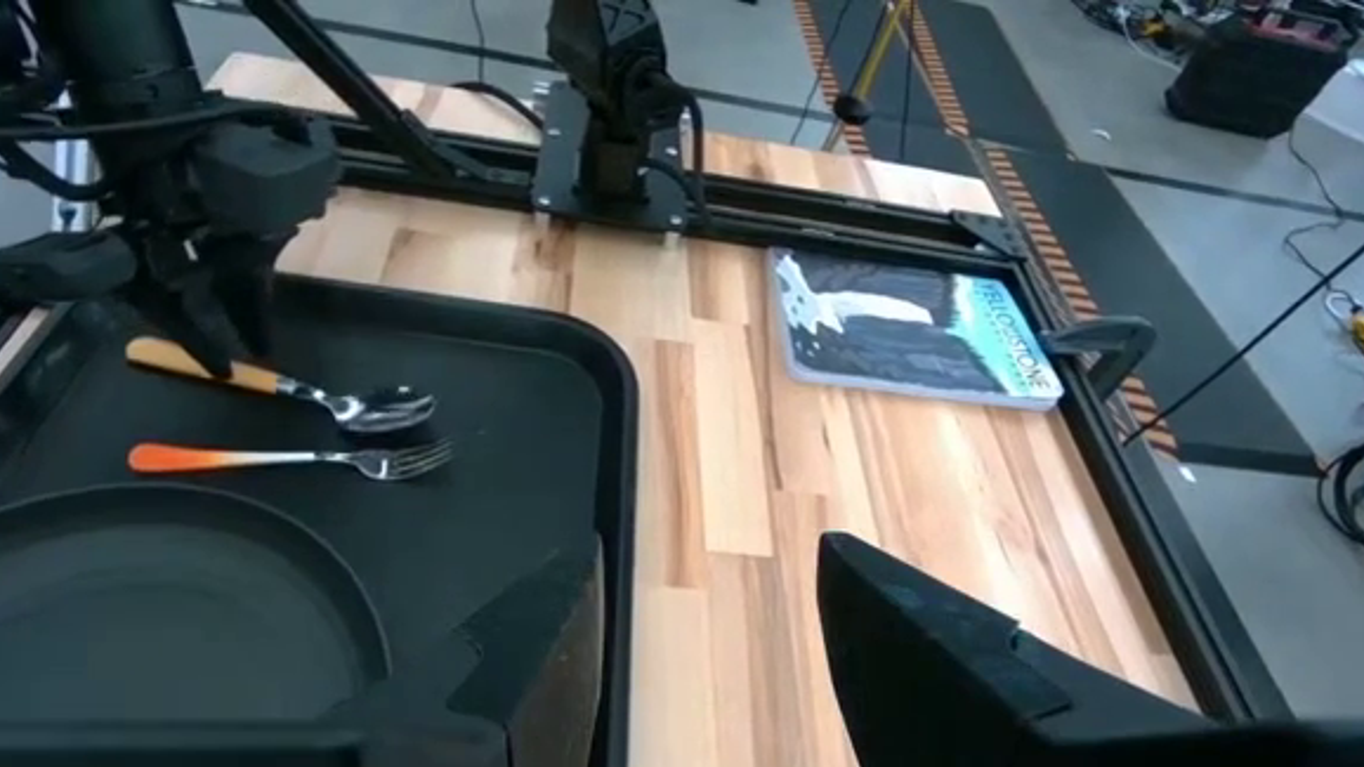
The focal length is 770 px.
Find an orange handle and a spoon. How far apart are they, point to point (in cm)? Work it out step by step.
Orange handle: at (152, 352), depth ~ 46.5 cm
Spoon: at (383, 411), depth ~ 46.5 cm
Offset in the image plane ~ 14.8 cm
Depth offset = 46.5 - 46.5 = 0.0 cm
Total distance = sqrt(offset in the image plane**2 + depth offset**2) = sqrt(14.8**2 + 0.0**2) = 14.8 cm
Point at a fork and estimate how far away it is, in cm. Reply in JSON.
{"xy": [159, 459], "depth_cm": 41.8}
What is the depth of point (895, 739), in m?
0.081
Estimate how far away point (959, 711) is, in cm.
6.8
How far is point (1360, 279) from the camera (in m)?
2.505
